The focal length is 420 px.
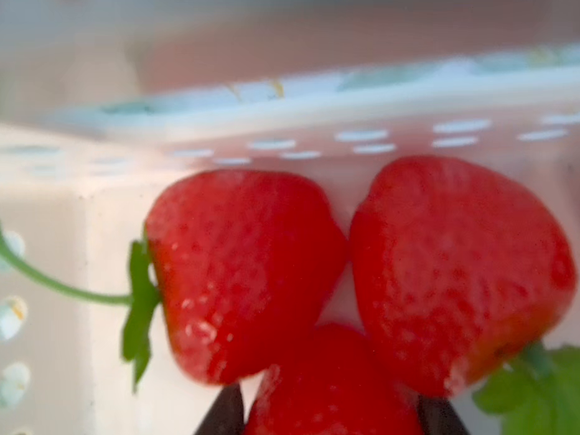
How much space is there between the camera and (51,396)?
120mm

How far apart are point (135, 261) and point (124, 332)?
0.014 m

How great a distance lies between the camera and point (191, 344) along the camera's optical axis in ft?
0.259

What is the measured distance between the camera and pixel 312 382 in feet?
0.258

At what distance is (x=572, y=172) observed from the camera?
0.088 metres

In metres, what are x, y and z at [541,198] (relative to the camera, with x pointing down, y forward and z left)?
(-0.004, 0.089, -0.056)

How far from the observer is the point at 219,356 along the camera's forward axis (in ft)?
0.256

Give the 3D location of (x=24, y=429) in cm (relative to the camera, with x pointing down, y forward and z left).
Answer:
(4.8, 11.3, 6.5)

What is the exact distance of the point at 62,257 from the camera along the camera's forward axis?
118mm

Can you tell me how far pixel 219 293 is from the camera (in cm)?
7.9

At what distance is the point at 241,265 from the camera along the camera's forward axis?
8.0cm

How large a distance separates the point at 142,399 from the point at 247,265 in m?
0.065

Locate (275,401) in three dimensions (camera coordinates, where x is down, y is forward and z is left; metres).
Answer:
(0.030, 0.079, 0.002)

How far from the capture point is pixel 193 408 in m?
0.118
